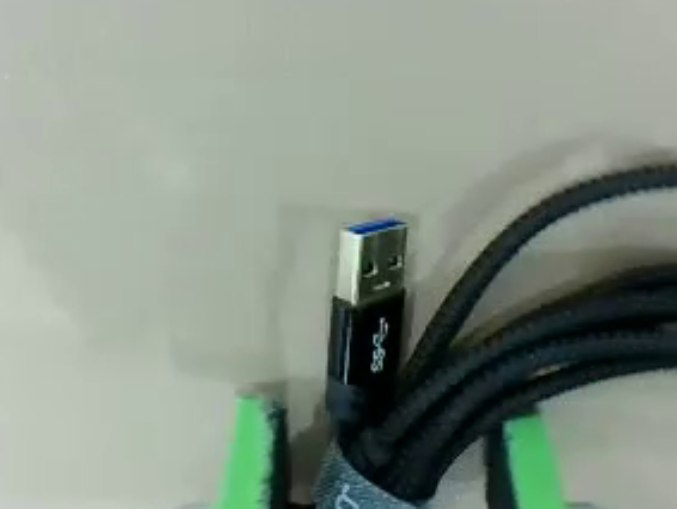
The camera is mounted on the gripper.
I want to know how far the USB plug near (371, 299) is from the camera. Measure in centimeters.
14.1 centimeters
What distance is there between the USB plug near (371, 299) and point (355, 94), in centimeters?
3.4 centimeters
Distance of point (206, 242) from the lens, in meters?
0.148 meters
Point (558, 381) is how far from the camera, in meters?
0.144 meters
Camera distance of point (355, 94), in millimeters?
140 millimeters
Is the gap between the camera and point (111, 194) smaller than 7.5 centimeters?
No
